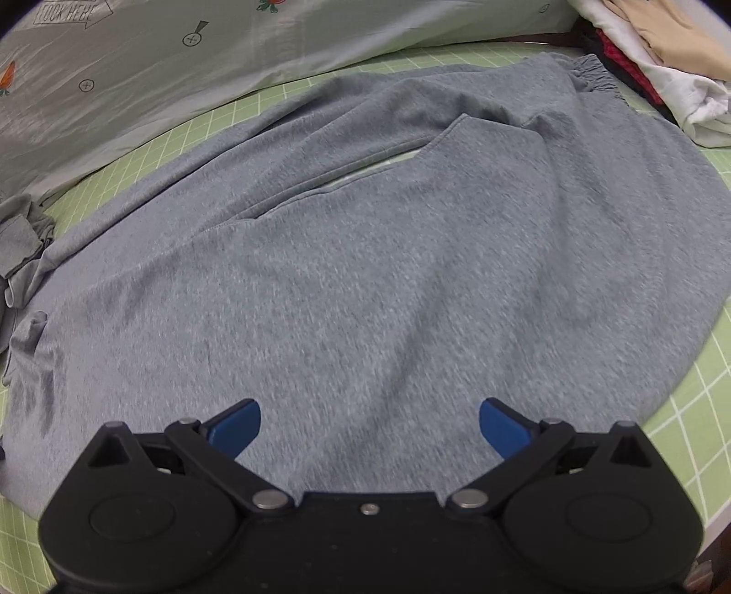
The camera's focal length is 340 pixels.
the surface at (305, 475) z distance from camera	161 mm.
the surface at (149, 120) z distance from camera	389 mm.
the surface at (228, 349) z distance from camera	203 mm.
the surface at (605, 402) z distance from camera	150 mm.
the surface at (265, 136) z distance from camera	302 mm.
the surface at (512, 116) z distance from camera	238 mm.
